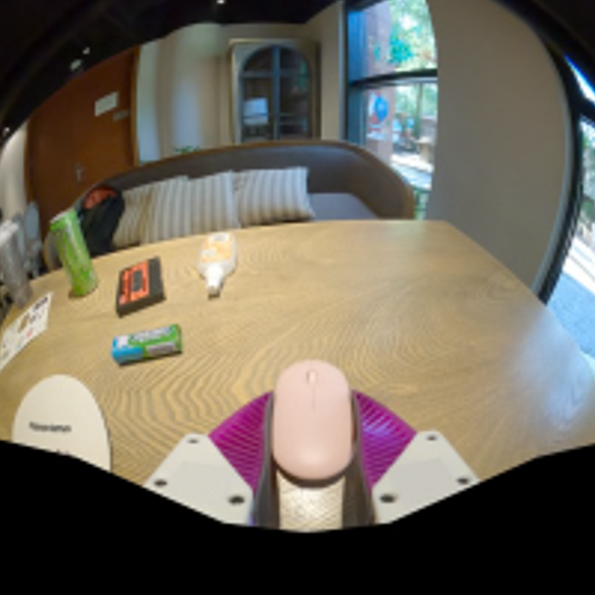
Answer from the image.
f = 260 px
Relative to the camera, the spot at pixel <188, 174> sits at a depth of 1192 mm.
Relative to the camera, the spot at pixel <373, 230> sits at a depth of 488 mm.
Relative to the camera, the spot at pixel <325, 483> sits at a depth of 150 mm.
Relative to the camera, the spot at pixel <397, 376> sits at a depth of 224 mm.
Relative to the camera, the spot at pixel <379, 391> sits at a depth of 214 mm.
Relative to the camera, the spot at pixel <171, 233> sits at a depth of 978 mm.
